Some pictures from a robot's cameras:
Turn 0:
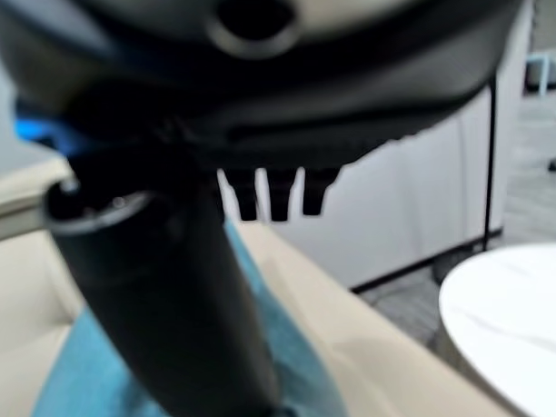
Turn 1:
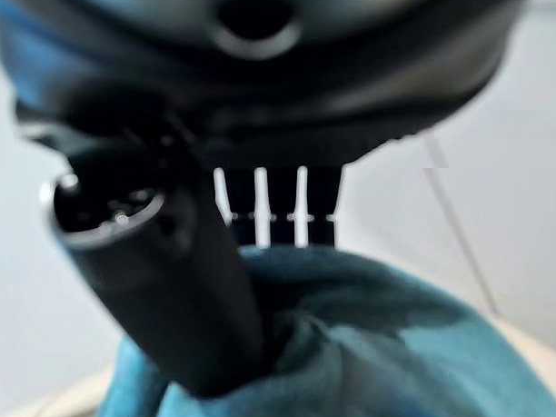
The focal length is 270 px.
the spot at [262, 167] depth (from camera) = 71 millimetres.
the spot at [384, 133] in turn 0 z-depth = 65 millimetres.
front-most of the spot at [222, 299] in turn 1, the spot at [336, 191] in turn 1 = The spot at [222, 299] in turn 1.
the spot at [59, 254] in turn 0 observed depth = 50 millimetres.
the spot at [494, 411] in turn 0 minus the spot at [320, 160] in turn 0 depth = 142 millimetres.
